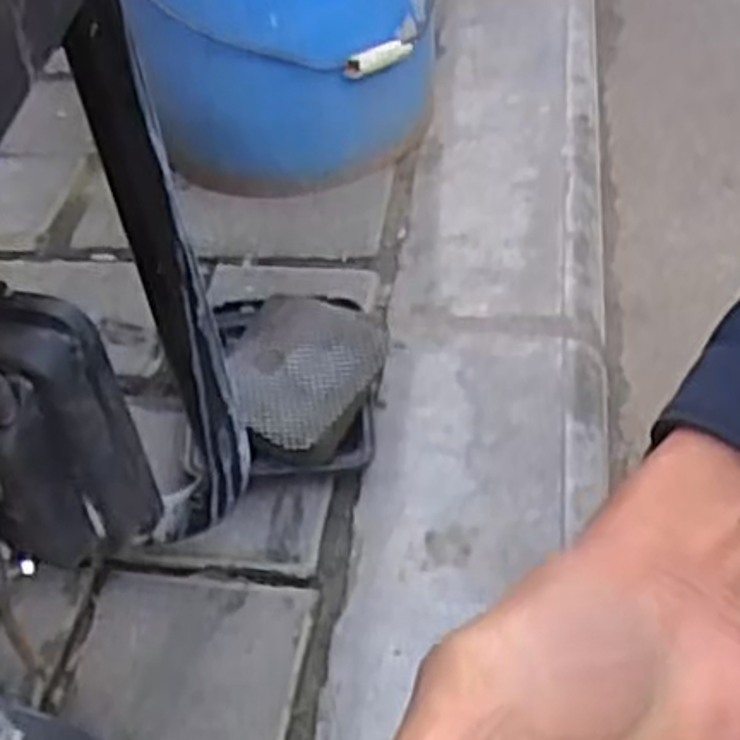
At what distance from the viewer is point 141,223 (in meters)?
0.457

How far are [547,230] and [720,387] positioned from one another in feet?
1.515

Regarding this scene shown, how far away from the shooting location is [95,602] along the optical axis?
615 millimetres

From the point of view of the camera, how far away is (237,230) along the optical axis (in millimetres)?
831

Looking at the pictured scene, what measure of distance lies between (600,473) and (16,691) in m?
0.331

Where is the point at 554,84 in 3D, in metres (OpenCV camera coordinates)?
(0.152, -0.235, 0.916)

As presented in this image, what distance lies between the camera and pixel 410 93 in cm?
82.2

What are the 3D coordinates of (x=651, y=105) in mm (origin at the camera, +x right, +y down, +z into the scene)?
(310, -291, 1224)

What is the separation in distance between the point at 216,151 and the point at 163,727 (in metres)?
0.418

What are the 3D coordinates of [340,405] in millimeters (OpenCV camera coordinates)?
(-17, 19, 637)

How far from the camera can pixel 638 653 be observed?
0.927 feet

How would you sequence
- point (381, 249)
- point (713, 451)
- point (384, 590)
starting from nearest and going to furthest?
point (713, 451) → point (384, 590) → point (381, 249)

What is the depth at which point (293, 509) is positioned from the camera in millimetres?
642

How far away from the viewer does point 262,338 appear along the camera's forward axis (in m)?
0.671

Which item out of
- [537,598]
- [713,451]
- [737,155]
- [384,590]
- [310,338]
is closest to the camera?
[537,598]

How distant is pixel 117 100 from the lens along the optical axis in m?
0.416

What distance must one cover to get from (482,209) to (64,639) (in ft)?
1.362

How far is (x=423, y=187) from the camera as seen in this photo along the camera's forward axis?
845mm

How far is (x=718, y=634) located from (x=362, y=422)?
36.4 centimetres

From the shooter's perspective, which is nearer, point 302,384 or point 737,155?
point 302,384

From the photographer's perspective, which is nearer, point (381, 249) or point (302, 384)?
point (302, 384)

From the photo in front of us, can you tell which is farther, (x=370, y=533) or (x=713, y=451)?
(x=370, y=533)

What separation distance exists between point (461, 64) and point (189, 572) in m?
0.530
